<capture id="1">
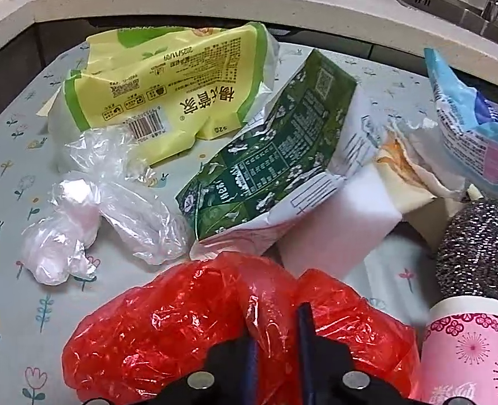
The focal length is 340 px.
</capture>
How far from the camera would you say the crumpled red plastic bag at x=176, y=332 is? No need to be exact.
115 mm.
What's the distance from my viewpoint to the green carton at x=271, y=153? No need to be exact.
179 mm.
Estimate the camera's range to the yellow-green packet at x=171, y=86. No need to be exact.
235 mm.
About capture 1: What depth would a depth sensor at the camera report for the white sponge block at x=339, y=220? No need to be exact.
151 mm.
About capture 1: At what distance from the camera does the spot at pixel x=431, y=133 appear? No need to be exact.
233 mm.
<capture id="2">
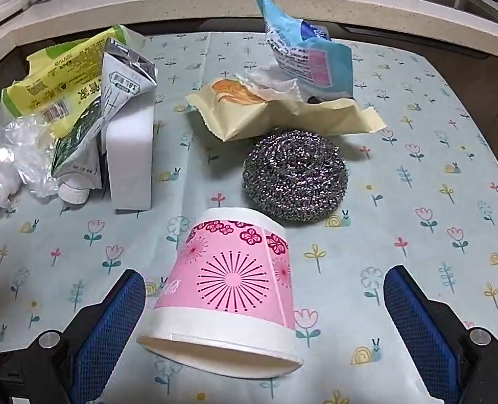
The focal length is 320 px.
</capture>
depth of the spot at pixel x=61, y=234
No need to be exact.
219 mm.
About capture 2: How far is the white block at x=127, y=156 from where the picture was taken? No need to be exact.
192 mm.
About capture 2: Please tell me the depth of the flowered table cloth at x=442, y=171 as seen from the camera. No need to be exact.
249 mm.
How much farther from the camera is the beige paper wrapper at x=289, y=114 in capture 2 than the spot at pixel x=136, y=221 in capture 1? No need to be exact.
37 mm.
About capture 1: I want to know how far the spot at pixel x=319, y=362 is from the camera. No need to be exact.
85 mm.
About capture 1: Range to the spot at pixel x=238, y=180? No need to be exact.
180 mm.
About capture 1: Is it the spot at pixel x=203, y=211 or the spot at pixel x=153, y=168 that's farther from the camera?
The spot at pixel x=153, y=168.
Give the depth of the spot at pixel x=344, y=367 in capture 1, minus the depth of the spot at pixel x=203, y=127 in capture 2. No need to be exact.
-210 mm.
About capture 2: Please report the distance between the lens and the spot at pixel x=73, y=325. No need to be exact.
77 mm.
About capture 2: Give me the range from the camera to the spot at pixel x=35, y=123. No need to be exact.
256 mm.
